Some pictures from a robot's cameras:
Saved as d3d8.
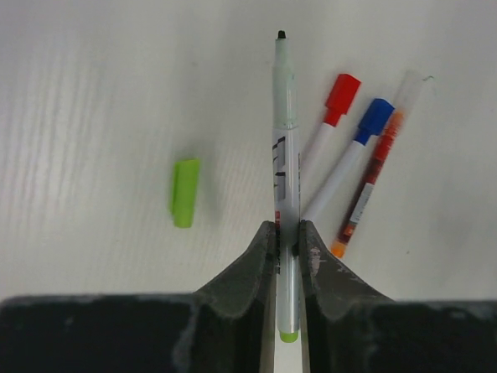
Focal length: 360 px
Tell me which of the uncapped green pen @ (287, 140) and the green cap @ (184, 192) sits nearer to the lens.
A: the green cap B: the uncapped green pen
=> B
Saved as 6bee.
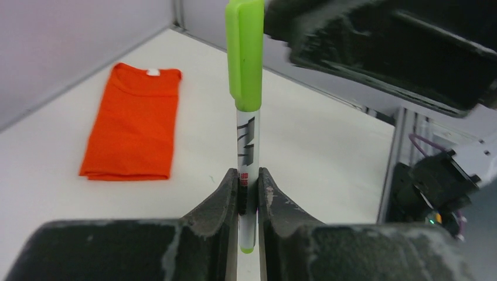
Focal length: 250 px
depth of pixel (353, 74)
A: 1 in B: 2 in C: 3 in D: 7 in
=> C
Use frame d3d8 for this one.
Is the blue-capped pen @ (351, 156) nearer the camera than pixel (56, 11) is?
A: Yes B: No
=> B
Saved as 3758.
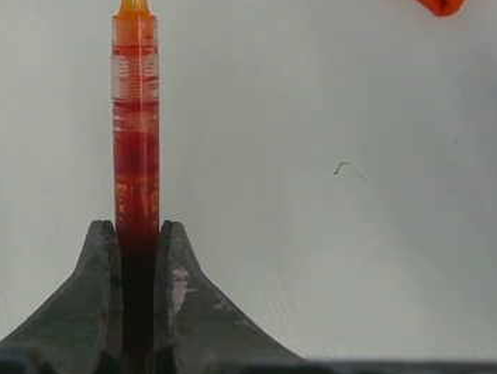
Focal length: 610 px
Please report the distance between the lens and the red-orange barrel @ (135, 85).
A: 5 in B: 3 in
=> A
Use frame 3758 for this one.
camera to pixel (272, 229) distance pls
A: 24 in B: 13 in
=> B
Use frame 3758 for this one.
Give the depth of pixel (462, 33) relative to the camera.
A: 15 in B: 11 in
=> A
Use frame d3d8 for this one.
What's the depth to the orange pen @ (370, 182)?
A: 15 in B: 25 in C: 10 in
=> C
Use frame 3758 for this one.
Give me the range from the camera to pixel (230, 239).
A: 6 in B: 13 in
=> B
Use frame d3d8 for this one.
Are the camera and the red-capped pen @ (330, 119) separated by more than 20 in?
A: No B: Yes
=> A
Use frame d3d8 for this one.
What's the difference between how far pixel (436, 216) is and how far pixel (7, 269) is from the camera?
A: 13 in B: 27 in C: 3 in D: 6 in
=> C
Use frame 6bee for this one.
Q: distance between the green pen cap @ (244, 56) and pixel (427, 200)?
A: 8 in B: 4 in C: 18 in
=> C
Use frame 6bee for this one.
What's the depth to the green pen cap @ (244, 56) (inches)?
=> 3 in
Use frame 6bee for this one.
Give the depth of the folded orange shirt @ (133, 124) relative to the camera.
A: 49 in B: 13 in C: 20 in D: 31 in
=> C
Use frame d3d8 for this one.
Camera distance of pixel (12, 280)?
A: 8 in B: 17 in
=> A
